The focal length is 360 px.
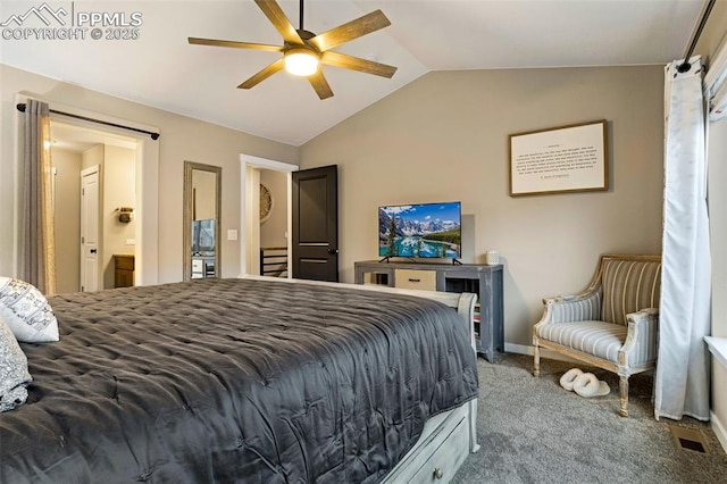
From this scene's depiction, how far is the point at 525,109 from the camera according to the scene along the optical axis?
3.63 meters

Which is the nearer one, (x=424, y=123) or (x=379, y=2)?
(x=379, y=2)

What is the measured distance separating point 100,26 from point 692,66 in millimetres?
4067

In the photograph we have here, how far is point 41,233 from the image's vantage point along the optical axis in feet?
9.54

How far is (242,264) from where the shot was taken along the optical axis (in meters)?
4.63

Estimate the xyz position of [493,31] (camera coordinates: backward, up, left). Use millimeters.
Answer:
(-2881, 1673, -1033)

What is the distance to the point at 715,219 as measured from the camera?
7.24 ft

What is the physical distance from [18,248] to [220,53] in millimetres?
2290

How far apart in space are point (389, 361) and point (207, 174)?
3.72 meters

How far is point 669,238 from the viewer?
7.48ft

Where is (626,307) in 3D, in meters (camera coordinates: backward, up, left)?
(-2.90, -0.52, -2.10)

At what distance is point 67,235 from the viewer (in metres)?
5.54

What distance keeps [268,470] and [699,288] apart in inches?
105

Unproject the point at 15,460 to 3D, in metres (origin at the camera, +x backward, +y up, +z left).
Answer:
(-0.55, -0.33, 0.52)

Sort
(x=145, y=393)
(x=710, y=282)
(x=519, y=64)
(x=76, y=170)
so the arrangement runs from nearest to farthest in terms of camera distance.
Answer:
(x=145, y=393) → (x=710, y=282) → (x=519, y=64) → (x=76, y=170)

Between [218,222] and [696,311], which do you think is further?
[218,222]

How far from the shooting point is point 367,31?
221 cm

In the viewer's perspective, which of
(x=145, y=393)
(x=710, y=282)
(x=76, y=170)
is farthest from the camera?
(x=76, y=170)

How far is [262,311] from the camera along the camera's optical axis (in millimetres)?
1589

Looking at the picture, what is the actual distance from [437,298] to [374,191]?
2937mm

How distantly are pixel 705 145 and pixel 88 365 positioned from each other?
126 inches

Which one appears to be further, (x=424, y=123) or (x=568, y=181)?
(x=424, y=123)

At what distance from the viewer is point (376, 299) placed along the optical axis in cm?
183
